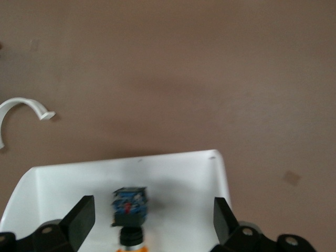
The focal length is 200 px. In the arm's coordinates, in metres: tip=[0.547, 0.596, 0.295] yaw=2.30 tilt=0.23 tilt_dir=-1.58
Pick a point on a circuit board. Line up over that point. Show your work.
Circuit board: at (129, 206)
Spot straight below the gripper: (173, 176)
Offset right in the image ≈ -0.050 m
Offset up in the image ≈ -0.034 m
Image right, in the arm's axes = (cos(yaw), sin(yaw)) = (cos(2.30), sin(2.30)) = (-0.666, 0.746)
Image up, in the arm's axes = (-sin(yaw), cos(yaw)) = (-0.746, -0.666)
Move = offset right × image right + offset up × image up = -0.050 × (-0.666, 0.746) + (-0.034) × (-0.746, -0.666) = (0.059, -0.015) m
Goal = tip + move = (0.547, 0.596) + (0.059, -0.015) = (0.606, 0.581) m
Length of the move = √(0.059² + (-0.015)²) = 0.061 m
Lined up before moving (within 0.02 m)? 0.061 ≥ 0.02, so no
